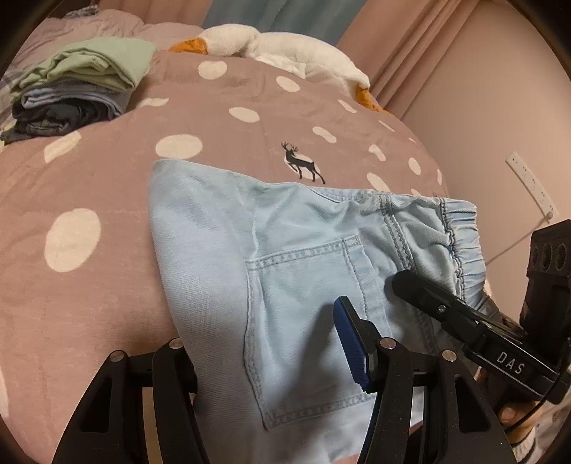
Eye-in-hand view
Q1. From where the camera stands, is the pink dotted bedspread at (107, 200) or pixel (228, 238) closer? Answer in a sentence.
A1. I'd say pixel (228, 238).

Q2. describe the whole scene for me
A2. Black grippers are holding up a light blue denim garment with a patch pocket over a bed with a dusty pink, white-dotted cover. Folded clothes are stacked at the far left, and something soft in white and orange lies at the far edge. Behind the bed are pinkish and grey curtains and a plain wall with a socket strip.

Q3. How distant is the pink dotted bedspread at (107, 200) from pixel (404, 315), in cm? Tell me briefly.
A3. Just about 27.5cm.

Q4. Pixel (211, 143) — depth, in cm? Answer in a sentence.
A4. I'd say 28.2cm.

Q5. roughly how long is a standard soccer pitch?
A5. About 105 metres

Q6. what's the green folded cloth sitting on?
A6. Other folded clothes, grey and black

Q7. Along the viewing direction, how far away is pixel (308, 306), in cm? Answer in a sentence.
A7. It's 11.3cm away.

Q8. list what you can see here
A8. A light blue denim garment, a dotted bedspread, a stack of folded clothes, a white and orange plush-looking item, curtains, a wall socket strip and black grippers.

